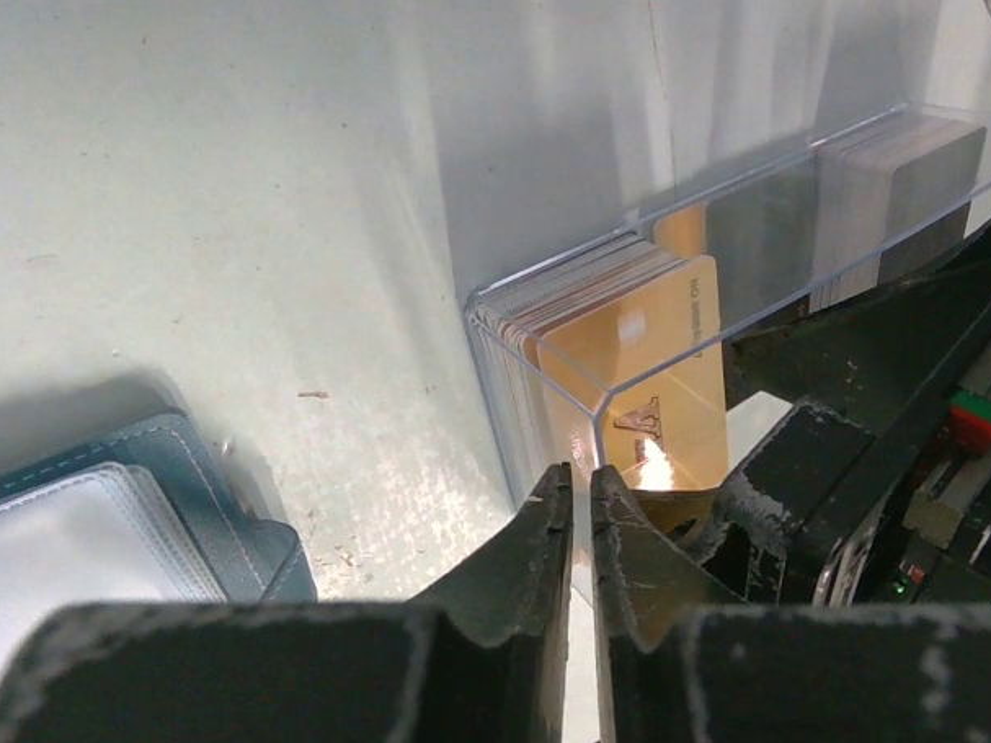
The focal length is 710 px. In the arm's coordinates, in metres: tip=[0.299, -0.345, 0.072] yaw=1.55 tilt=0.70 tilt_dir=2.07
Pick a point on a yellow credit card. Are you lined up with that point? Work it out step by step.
Yellow credit card: pixel (662, 418)
Going straight down, the gripper lands at: (445, 365)
Error right in the picture: about 0.043 m
Error up in the picture: about -0.013 m
Picture right, in the arm's axes = (cos(yaw), sin(yaw)) = (cos(1.55), sin(1.55)) = (0.021, 1.000)
Picture up, in the arm's axes = (-sin(yaw), cos(yaw)) = (-1.000, 0.021)
Move = error right * picture right + error up * picture up = 0.043 * (0.021, 1.000) + (-0.013) * (-1.000, 0.021) = (0.014, 0.043) m
New position = tip + move = (0.299, -0.345) + (0.014, 0.043) = (0.313, -0.302) m
Length of the move = sqrt(0.014^2 + 0.043^2) = 0.045 m
Lined up (within 0.02 m)? 0.045 >= 0.02, so no
